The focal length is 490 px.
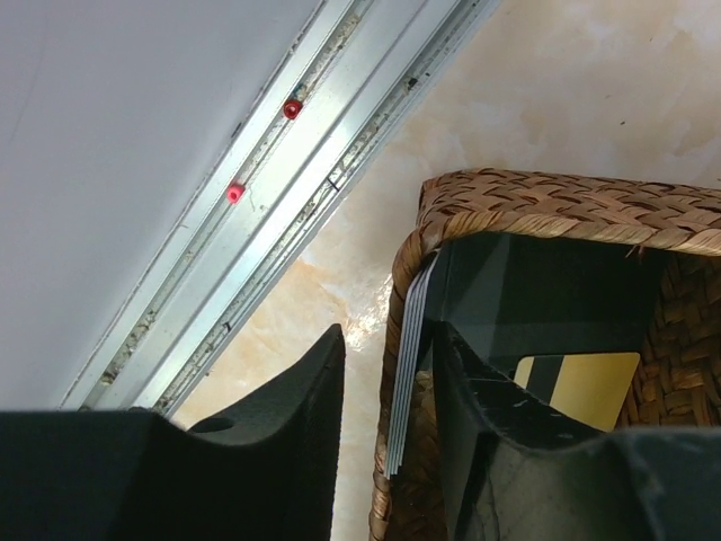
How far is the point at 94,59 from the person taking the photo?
12.3 centimetres

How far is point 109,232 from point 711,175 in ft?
0.772

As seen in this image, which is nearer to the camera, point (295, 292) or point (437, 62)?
point (437, 62)

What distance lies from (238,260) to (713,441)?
0.806ft

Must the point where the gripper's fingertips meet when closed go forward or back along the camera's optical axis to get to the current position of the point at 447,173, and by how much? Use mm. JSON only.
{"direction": "forward", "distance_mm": 34}

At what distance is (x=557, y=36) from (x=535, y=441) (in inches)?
5.85

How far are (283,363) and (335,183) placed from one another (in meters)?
0.087

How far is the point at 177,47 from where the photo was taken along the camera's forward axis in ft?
0.489

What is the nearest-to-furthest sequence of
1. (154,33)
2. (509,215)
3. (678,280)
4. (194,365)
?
(509,215) → (154,33) → (678,280) → (194,365)

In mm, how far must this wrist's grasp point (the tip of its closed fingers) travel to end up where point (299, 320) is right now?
79

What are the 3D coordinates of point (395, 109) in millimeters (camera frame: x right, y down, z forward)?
(15, -67, 202)

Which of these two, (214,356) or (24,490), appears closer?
(24,490)

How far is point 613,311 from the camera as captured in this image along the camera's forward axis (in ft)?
0.572

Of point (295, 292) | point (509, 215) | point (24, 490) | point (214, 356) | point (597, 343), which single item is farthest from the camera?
point (214, 356)

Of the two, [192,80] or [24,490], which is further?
[192,80]

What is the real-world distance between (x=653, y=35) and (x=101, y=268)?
0.793 ft

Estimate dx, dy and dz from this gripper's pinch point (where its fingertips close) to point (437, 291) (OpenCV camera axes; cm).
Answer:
(1.8, -1.2, 2.4)

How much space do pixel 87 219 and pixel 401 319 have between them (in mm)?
131

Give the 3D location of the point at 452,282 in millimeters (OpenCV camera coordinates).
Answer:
(33, 4, 172)

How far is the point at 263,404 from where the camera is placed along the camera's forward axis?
0.283 ft

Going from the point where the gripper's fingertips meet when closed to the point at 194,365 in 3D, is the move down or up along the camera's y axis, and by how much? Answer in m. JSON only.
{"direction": "down", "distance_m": 0.033}

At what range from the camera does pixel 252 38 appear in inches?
7.52

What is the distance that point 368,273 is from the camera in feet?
0.677

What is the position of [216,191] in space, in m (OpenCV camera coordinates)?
(-0.073, -0.041, 0.255)

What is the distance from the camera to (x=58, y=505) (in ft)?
0.102

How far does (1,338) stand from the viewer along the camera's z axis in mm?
191

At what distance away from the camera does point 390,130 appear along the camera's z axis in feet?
0.609
